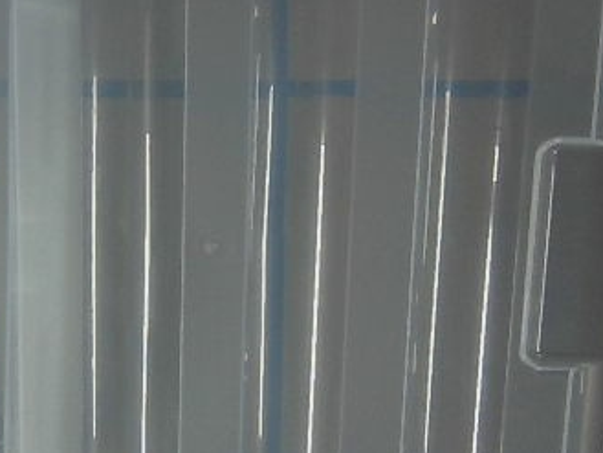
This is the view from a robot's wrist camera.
the point at column 409, row 417 depth estimate (inches) = 20.6
the point at column 437, row 118 depth estimate (inches) = 19.4
the point at column 528, row 13 depth estimate (inches) = 19.2
the point at column 389, row 202 depth estimate (inches) = 19.7
the point at column 263, row 446 depth estimate (inches) = 20.5
the point at column 372, row 309 depth estimate (inches) = 20.1
